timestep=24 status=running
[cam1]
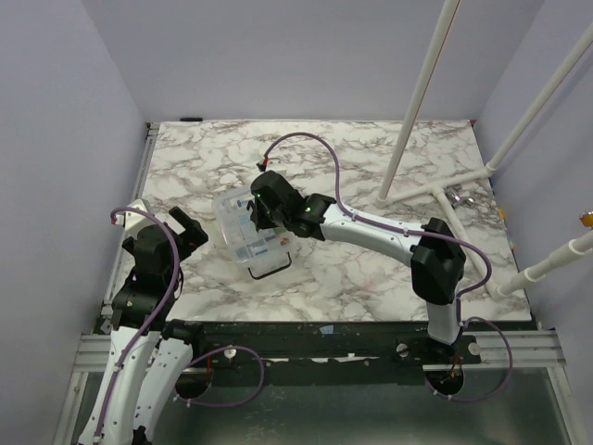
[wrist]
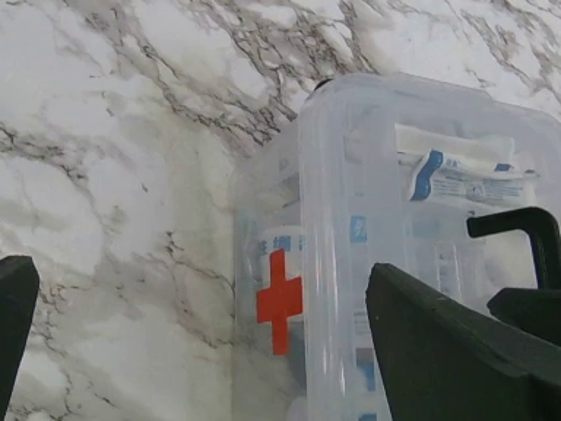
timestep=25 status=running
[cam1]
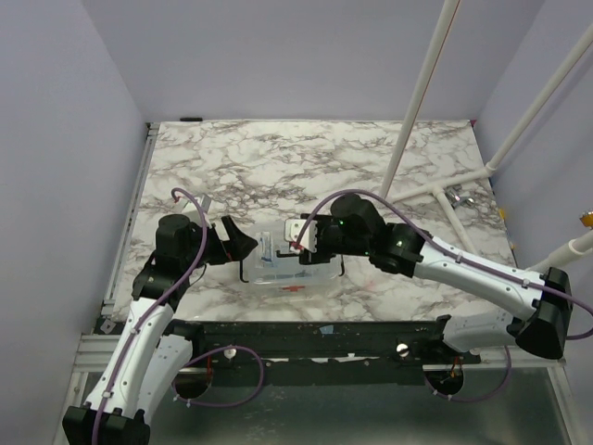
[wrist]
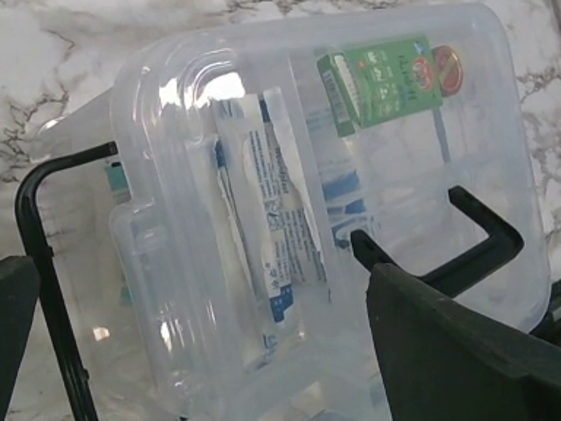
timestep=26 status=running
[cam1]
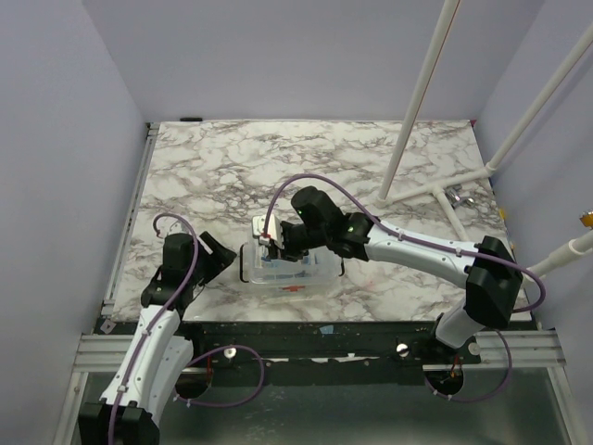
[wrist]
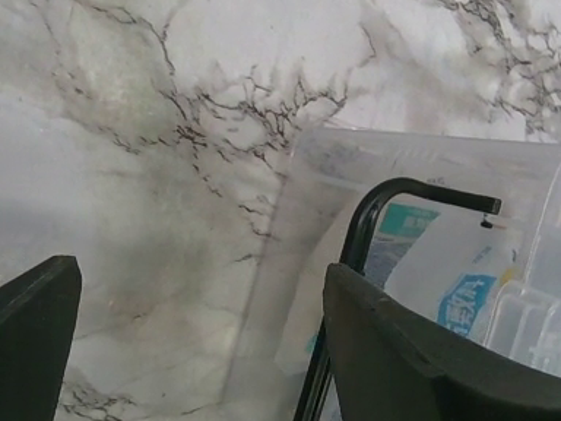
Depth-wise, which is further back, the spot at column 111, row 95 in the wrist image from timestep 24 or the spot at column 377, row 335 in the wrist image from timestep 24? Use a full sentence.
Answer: The spot at column 111, row 95 in the wrist image from timestep 24 lies farther out.
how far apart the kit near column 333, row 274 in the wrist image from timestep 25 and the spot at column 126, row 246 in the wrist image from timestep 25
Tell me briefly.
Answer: Somewhere around 0.079m.
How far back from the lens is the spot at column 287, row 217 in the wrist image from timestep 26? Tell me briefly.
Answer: Roughly 0.249m.
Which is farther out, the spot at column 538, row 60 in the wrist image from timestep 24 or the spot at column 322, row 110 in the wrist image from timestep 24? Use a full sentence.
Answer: The spot at column 538, row 60 in the wrist image from timestep 24 is further away.
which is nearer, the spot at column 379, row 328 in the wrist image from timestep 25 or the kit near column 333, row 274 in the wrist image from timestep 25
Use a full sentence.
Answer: The spot at column 379, row 328 in the wrist image from timestep 25 is closer to the camera.
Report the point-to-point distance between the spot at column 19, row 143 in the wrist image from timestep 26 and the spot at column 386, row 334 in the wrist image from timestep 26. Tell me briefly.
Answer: It comes to 0.129m.
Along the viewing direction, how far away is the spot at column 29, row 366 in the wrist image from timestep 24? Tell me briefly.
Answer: Its depth is about 0.305m.
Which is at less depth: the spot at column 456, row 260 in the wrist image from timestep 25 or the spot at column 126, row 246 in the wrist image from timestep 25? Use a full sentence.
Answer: The spot at column 126, row 246 in the wrist image from timestep 25 is the nearer one.
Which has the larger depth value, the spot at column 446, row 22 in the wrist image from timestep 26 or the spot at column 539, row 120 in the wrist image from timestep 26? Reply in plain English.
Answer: Farther: the spot at column 539, row 120 in the wrist image from timestep 26
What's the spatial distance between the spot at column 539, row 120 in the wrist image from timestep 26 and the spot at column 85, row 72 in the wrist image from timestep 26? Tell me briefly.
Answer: 0.303m
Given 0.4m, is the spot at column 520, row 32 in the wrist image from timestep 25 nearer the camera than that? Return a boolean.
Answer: False
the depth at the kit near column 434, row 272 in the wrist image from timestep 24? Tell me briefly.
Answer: I'd estimate 0.303m.
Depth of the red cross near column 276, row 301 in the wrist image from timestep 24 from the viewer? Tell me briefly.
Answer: About 0.314m from the camera.
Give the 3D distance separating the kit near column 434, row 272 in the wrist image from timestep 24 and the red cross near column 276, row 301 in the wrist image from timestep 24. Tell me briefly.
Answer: Best guess: 0.083m.
